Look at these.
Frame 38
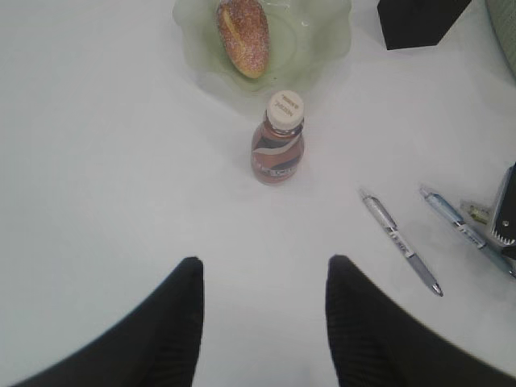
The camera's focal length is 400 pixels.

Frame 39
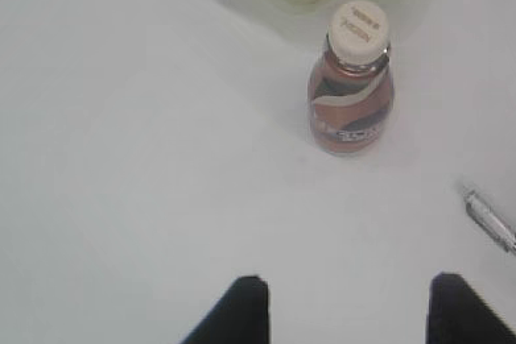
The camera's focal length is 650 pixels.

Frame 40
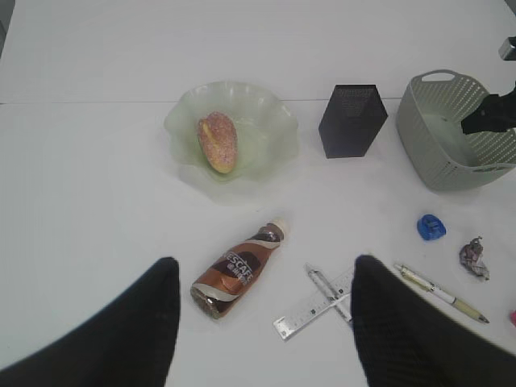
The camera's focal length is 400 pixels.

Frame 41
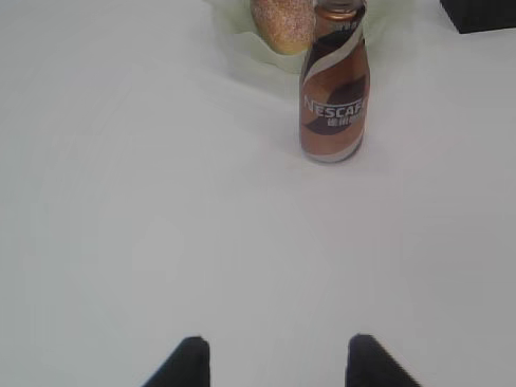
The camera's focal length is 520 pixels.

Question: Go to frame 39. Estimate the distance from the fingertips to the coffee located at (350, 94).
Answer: 10.6 in

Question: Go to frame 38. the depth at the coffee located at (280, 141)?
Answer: 14.6 in

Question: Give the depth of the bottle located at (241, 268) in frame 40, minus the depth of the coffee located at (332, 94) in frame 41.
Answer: 4.2 in

